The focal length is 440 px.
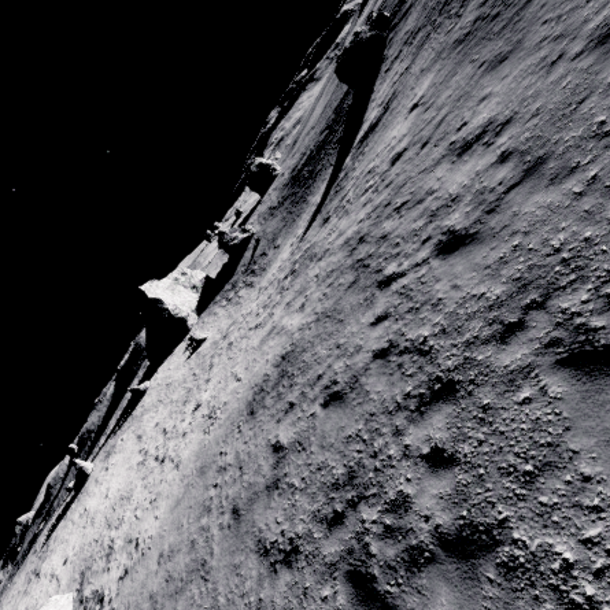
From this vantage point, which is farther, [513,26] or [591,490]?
[513,26]

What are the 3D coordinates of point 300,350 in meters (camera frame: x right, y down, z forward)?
(-0.13, 1.39, 13.52)

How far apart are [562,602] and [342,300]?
929 cm

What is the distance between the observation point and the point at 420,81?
59.8ft

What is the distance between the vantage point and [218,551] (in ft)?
34.8

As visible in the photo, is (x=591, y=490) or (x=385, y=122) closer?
(x=591, y=490)

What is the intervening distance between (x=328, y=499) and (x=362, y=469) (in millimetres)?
966

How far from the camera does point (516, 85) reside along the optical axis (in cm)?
931

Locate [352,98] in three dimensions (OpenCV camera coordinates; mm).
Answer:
(4382, -18949, 39822)

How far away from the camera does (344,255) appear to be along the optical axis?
1491 cm

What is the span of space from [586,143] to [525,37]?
5.39 m

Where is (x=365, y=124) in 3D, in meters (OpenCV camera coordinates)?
(4.14, -12.45, 29.95)

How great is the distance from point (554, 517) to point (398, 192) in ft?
34.1

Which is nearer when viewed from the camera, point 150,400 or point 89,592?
point 89,592

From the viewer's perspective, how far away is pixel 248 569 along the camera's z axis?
8.88 m

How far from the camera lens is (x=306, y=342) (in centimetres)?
1348

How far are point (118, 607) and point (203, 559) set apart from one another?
5.99 meters

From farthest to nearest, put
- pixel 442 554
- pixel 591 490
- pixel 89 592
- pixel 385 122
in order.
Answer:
1. pixel 385 122
2. pixel 89 592
3. pixel 442 554
4. pixel 591 490

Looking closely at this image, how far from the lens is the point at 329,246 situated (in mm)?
18349

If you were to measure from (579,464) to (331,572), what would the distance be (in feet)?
13.6

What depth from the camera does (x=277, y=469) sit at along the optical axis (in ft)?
33.3

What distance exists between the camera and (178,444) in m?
21.8

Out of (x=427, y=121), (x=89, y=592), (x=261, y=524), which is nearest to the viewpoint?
(x=261, y=524)
